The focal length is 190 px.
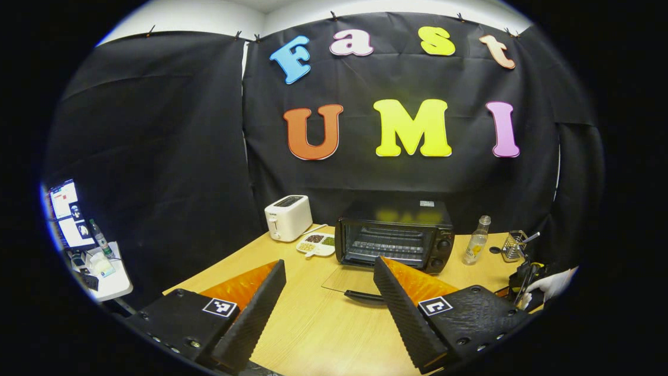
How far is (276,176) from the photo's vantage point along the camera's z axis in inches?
36.53

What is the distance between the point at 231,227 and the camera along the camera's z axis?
87.4cm

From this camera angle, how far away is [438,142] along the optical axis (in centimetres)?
67.3

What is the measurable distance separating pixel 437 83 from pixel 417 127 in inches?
10.55

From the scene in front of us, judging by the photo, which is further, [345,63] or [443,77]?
[345,63]

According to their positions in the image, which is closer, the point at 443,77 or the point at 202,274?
the point at 202,274

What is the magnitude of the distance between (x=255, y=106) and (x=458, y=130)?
97.6 cm

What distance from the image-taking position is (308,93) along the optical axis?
80.1 cm

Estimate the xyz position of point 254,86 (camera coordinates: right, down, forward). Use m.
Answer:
(-0.426, -0.617, 0.808)

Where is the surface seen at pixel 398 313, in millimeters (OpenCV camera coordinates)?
(38, 85, 83)

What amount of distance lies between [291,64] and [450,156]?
36.21 inches

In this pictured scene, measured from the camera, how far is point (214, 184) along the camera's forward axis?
786mm

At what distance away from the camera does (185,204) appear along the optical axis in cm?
67.8

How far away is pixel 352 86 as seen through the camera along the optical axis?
74.0cm

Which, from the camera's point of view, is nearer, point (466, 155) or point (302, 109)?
point (466, 155)

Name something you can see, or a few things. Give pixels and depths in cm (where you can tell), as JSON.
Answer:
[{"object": "door handle", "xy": [363, 296], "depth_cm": 37.9}, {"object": "oven", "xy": [395, 234]}]

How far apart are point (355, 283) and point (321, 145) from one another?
25.83 inches

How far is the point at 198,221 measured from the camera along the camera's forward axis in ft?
2.402
